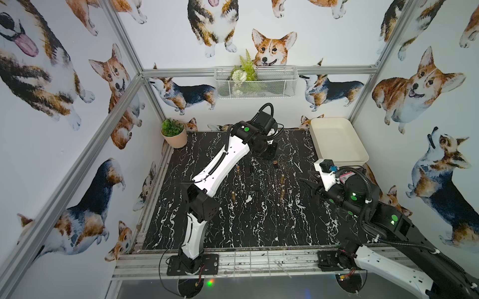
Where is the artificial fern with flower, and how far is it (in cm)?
(245, 72), 83.2 cm
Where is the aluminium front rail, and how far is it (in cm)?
(143, 266), 76.4 cm
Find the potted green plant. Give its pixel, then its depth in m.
(174, 131), 1.055 m
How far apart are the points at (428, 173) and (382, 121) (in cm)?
33.1
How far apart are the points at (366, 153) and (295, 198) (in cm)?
47.3
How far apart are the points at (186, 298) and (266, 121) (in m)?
0.711
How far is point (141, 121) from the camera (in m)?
0.948
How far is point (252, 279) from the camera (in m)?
0.737
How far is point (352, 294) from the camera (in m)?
0.693
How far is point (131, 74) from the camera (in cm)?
88.7
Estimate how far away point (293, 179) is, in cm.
100.7
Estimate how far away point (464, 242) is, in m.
0.594
